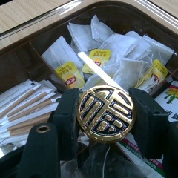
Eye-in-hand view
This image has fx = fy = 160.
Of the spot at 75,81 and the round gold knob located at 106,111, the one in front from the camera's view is the round gold knob located at 106,111.
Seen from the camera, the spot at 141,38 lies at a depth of 18 centimeters.
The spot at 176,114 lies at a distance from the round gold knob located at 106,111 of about 9 centimeters.
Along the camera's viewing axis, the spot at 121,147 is 16 centimeters out.
